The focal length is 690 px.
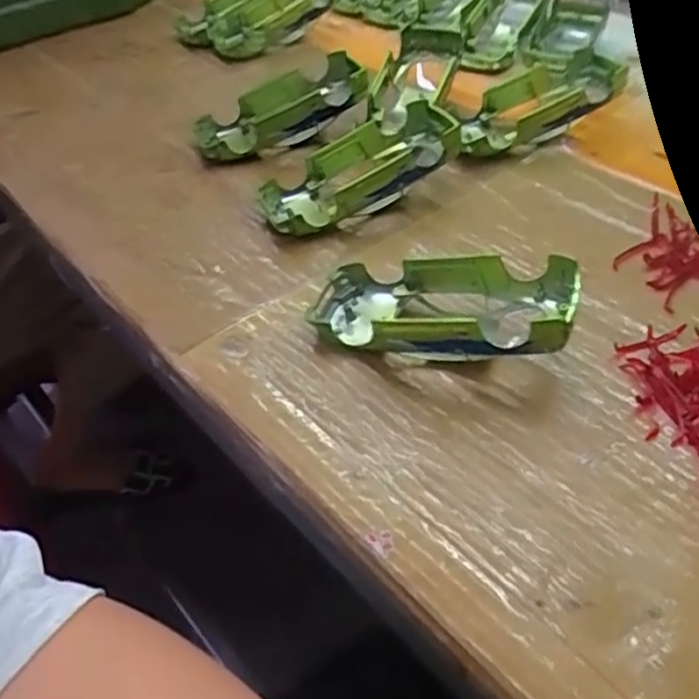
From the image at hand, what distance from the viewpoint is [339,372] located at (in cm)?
34.9

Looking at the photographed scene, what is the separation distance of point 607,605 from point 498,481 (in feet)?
0.208

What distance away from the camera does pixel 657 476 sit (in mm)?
295

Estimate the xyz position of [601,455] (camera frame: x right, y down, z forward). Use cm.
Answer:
(11.0, 4.6, 30.3)

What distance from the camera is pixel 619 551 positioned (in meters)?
0.269

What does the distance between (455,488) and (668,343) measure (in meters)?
0.144

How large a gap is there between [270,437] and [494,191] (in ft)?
0.811

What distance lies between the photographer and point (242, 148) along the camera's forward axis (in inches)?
19.73

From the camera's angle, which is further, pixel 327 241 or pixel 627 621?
pixel 327 241

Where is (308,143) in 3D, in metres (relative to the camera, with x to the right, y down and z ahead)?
(-0.031, -0.155, 0.521)

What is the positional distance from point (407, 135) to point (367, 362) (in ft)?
0.622

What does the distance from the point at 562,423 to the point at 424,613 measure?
111 mm

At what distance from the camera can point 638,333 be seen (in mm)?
356

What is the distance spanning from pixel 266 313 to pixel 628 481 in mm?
200

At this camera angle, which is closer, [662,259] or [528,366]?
[528,366]

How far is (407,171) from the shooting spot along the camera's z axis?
0.427m

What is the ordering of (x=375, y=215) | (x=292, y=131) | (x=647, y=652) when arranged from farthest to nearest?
(x=292, y=131), (x=375, y=215), (x=647, y=652)

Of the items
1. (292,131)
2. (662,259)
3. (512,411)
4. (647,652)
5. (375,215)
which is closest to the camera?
(647,652)

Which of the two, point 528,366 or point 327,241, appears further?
point 327,241

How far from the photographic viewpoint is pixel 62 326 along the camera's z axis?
32.32 inches

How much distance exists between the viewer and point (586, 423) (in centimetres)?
31.6

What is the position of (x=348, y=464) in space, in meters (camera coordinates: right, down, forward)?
(-0.001, 0.050, 0.303)

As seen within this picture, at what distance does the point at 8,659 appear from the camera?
223mm
